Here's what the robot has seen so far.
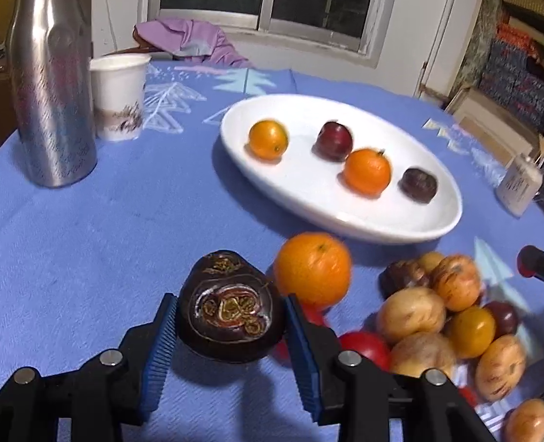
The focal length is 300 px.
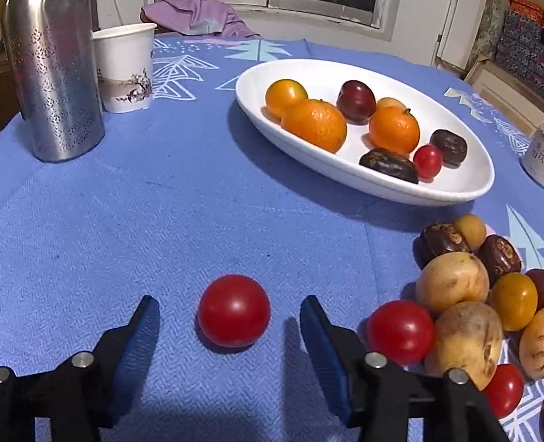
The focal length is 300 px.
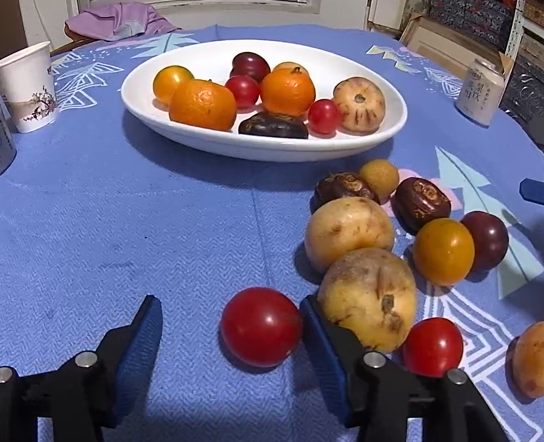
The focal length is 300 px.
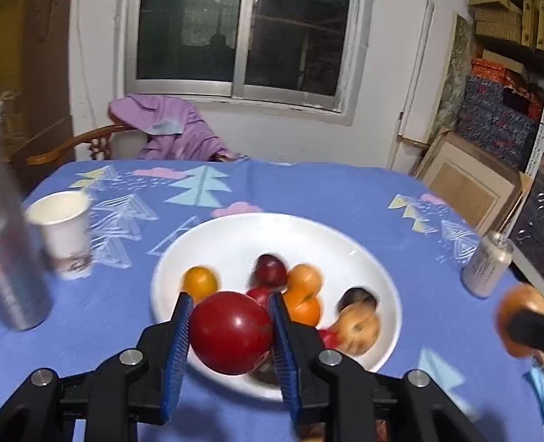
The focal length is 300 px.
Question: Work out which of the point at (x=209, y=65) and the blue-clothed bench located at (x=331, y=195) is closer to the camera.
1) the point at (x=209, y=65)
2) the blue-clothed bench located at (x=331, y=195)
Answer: 2)

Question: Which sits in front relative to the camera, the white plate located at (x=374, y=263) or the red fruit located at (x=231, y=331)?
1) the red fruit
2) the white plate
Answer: 1)

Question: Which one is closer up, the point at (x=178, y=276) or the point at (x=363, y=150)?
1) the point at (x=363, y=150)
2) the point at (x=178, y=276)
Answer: 2)

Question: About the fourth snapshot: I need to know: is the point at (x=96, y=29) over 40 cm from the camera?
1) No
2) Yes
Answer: 2)

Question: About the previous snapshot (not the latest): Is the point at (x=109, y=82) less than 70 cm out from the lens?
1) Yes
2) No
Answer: 1)

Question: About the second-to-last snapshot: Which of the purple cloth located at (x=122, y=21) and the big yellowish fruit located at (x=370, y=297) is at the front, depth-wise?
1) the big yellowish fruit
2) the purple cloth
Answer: 1)

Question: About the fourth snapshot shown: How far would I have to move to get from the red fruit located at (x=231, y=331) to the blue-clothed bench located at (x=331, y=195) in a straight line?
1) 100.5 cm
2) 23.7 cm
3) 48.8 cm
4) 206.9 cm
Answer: 3)

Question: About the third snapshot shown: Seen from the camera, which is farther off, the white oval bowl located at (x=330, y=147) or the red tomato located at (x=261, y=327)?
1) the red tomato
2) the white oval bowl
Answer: 2)

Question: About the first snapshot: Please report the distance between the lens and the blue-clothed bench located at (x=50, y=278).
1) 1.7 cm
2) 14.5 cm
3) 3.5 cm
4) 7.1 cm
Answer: 2)

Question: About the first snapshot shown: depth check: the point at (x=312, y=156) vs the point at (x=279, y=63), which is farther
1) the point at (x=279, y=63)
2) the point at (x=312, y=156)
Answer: 1)

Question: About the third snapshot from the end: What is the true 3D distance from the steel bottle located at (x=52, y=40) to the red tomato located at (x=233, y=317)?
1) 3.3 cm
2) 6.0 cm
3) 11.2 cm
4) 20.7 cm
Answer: 4)

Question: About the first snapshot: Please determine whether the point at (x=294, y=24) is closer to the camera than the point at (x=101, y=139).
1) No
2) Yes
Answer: 1)

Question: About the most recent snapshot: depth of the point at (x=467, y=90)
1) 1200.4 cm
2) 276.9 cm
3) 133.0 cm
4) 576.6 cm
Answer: 3)

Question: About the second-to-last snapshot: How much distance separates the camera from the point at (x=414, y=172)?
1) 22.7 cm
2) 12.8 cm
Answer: 1)

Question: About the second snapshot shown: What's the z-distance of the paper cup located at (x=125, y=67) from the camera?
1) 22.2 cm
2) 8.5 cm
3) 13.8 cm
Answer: 1)

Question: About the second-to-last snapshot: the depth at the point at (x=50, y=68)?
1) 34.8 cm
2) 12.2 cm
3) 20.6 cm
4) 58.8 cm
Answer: 3)

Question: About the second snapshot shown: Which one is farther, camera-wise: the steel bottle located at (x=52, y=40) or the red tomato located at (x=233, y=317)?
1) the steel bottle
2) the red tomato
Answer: 1)

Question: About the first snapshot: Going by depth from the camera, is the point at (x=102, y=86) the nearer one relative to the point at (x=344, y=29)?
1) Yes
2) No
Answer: 1)

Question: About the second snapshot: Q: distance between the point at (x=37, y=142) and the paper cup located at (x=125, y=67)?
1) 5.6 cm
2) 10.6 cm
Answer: 2)

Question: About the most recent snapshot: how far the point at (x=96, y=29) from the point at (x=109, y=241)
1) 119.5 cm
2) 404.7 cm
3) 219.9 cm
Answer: 1)

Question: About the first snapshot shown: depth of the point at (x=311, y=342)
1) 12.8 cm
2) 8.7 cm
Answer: 2)

